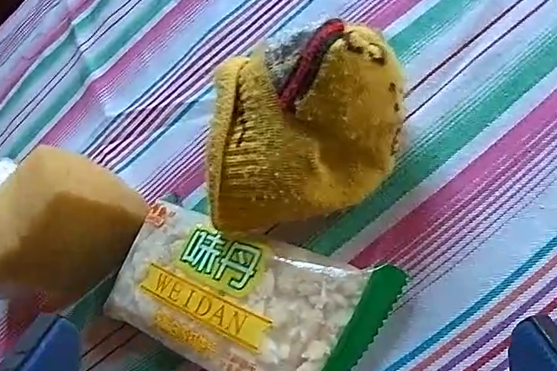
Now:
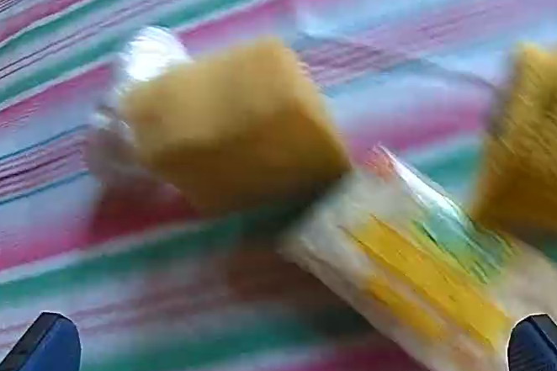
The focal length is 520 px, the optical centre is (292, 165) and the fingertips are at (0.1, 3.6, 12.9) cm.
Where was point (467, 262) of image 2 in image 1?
[224, 278]
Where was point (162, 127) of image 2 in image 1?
out of view
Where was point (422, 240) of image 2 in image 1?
[187, 271]
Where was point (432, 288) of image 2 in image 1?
[201, 310]
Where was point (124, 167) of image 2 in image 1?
out of view
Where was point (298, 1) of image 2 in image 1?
[99, 89]
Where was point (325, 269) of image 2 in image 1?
[134, 319]
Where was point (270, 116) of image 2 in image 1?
[43, 213]
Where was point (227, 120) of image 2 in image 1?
[20, 227]
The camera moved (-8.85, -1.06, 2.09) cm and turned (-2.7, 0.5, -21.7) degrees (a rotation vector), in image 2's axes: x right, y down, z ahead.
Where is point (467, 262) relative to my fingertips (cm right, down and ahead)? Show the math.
Match in image 1: (224, 278)
Lens distortion: small
Corrected for the turn = (224, 278) rotated by (2.7, -0.5, 21.7) degrees = (188, 220)
Disparity in x = 188 − 467 = -279 px
Pixels from centre = 188 − 292 = -104 px
Depth = (focal length × move right − pixels from centre × move ahead) / disparity = (520 × (-8.85) − (-104) × 2.09) / (-279) = (-4602 − (-217.36)) / (-279) = -4384.64 / (-279) = 15.7 cm
Right of the camera ≈ 5.6 cm
Down from the camera ≈ 3.1 cm
Offset = (right, down, depth) − fingertips = (5.6, 3.1, 15.7) − (0.1, 3.6, 12.9) = (5.5, -0.5, 2.8) cm
Would the fingertips close on that exact spot? no
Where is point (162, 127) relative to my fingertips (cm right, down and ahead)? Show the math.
Match in image 1: out of view, so can't triangulate
Depth by eye ≈ 16.8 cm
Right of the camera = (x − centre x) × depth / focal length = (162 − 292) × 16.8 / 520 = -4.2 cm
Down from the camera = (y − centre y) × depth / focal length = (127 − 165) × 16.8 / 520 = -1.2 cm
Offset = (right, down, depth) − fingertips = (-4.2, -1.2, 16.8) − (0.1, 3.6, 12.9) = (-4.3, -4.8, 3.9) cm
Would the fingertips close on that exact spot? no
